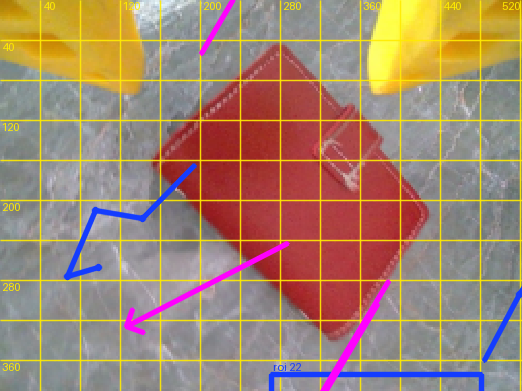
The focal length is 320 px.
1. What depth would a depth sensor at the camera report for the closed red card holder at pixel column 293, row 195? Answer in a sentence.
The z-distance from the camera to the closed red card holder at pixel column 293, row 195 is 0.128 m.
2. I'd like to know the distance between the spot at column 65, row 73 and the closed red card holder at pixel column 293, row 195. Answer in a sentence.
The direct distance between the spot at column 65, row 73 and the closed red card holder at pixel column 293, row 195 works out to 0.085 m.
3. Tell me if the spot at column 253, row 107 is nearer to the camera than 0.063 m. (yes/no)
no
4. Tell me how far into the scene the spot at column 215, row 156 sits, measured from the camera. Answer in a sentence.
Relative to the camera, the spot at column 215, row 156 sits at a depth of 0.122 m.
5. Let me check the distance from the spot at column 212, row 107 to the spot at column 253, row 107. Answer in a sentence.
As the crow flies, the spot at column 212, row 107 to the spot at column 253, row 107 is 0.016 m.
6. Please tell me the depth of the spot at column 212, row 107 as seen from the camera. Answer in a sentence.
Along the camera's viewing axis, the spot at column 212, row 107 is 0.122 m out.
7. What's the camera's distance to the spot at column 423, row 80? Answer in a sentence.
Measured from the camera, the spot at column 423, row 80 is 0.080 m away.
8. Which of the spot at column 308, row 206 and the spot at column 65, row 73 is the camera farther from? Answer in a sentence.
Of the two, the spot at column 308, row 206 and the spot at column 65, row 73, the farther is the spot at column 308, row 206.
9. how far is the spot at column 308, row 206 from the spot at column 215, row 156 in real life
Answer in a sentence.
The 3D distance between the spot at column 215, row 156 and the spot at column 308, row 206 comes to 0.042 m.
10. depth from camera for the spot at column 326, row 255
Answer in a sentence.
The spot at column 326, row 255 appears at a camera distance of 0.130 m.
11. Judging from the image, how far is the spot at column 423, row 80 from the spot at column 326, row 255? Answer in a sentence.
The distance of the spot at column 423, row 80 from the spot at column 326, row 255 is about 0.075 m.
